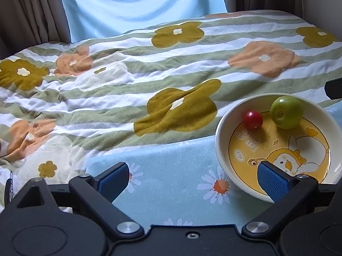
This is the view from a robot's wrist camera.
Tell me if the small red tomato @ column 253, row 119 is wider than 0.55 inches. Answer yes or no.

Yes

